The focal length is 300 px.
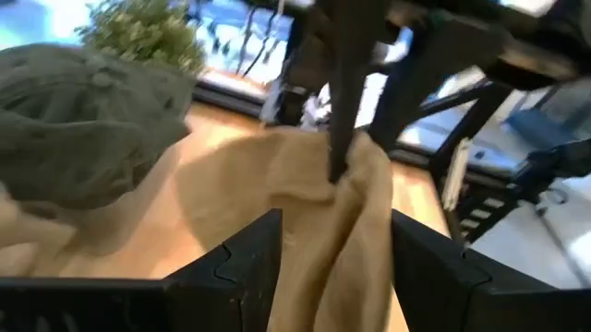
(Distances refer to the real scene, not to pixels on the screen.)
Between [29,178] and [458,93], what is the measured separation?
2.136 ft

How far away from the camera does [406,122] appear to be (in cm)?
13.5

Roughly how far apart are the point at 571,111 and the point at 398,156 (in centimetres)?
214.5

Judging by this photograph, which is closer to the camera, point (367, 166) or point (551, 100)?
point (367, 166)

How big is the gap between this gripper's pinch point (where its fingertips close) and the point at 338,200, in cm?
2.6

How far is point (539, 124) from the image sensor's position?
6.728ft

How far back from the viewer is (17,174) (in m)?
0.239

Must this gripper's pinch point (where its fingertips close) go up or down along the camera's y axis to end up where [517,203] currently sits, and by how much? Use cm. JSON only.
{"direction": "down", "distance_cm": 6.4}

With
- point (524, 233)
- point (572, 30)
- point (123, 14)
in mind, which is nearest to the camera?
point (572, 30)

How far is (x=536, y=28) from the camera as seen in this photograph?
131 millimetres

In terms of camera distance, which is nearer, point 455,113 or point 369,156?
point 369,156

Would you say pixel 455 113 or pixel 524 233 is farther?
pixel 524 233

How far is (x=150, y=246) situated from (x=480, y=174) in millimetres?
725

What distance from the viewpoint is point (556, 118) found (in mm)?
2107

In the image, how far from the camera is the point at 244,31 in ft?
9.205

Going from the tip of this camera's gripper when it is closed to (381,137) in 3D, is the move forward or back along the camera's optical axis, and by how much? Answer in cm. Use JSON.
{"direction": "forward", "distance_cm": 2.6}

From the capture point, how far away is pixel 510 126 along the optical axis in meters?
2.120

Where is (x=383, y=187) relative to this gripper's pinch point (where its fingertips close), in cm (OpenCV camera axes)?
(2.1, -1.2, 0.1)

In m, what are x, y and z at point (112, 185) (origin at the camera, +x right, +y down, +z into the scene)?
(-0.195, 0.017, 0.312)

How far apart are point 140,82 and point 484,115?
1.982ft

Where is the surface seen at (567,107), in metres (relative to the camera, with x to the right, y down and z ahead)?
(1.865, -0.429, 2.050)

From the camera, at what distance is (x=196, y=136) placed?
0.565 m

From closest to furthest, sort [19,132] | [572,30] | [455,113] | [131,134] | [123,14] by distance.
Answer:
[572,30]
[19,132]
[131,134]
[123,14]
[455,113]

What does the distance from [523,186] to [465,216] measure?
0.470 feet

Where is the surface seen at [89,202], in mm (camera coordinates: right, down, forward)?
(-207, 33, 293)

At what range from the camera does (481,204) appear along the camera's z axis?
28.49 inches

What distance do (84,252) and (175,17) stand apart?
1.196 feet
